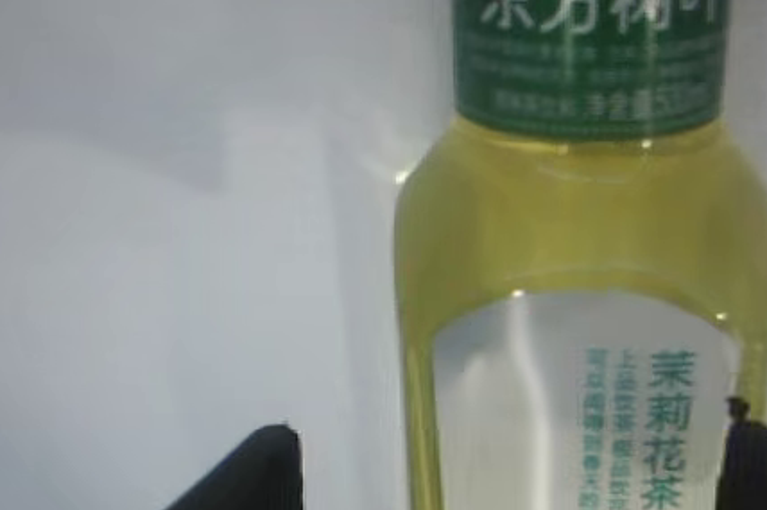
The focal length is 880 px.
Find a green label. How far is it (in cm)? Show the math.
Pixel: (590, 34)
Edges: (456, 33), (726, 33)
Apparent size = 726 - 456 = 270 px
Physical size ≈ 3.8 cm
Distance from the camera = focal length · physical size / apparent size = 880 · 3.8 / 270 = 12.4 cm
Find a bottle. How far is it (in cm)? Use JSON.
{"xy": [586, 237], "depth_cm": 12.0}
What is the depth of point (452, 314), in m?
0.125
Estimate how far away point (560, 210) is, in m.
0.121
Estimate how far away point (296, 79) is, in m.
0.171
